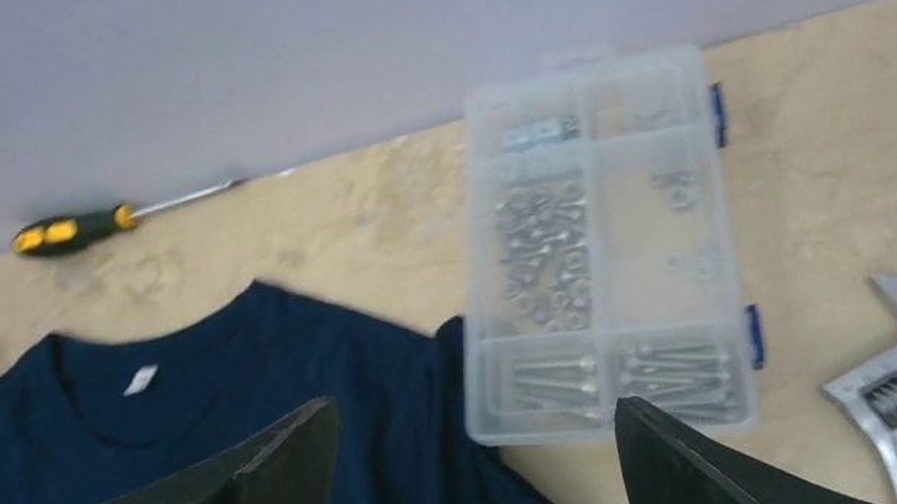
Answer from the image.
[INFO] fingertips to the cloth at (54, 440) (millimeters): 429
